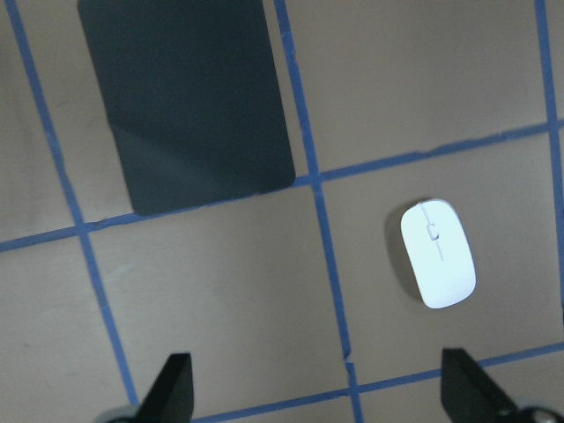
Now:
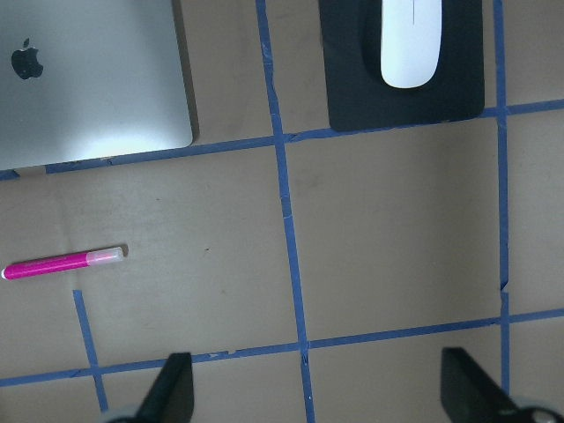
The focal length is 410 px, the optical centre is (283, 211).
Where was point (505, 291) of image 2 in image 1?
[349, 361]
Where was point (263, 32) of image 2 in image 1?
[46, 121]
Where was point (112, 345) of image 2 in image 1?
out of view
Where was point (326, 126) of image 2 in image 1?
[129, 211]
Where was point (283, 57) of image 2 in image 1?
[71, 145]
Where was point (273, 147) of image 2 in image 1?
[77, 238]
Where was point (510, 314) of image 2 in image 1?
[358, 384]
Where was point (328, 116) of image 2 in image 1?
[129, 201]
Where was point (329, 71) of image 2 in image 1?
[122, 155]
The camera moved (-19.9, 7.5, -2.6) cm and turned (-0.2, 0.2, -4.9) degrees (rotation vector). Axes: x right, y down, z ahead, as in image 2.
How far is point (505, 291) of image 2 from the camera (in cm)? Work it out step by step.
Same point in image 1: (349, 361)
Lens distortion: small
With the camera's turn undone = (349, 361) rotated by (0.2, -0.2, 4.9) degrees = (334, 364)
Shift in x = 334 − 505 = -171 px
Pixels from centre = 334 − 283 = 51 px
Depth = (focal length × move right − pixels from centre × move ahead) ÷ shift = (410 × (-19.9) − 51 × (-2.6)) ÷ (-171) = (-8159 − (-132.6)) ÷ (-171) = -8026.4 ÷ (-171) = 46.9 cm
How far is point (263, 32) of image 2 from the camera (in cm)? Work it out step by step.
Same point in image 1: (46, 121)
Lens distortion: small
With the camera's turn undone = (46, 121) rotated by (0.2, -0.2, 4.9) degrees = (53, 99)
Shift in x = 53 − 263 = -210 px
Pixels from centre = 53 − 283 = -230 px
Depth = (focal length × move right − pixels from centre × move ahead) ÷ shift = (410 × (-19.9) − (-230) × (-2.6)) ÷ (-210) = (-8159 − 598) ÷ (-210) = -8757 ÷ (-210) = 41.7 cm
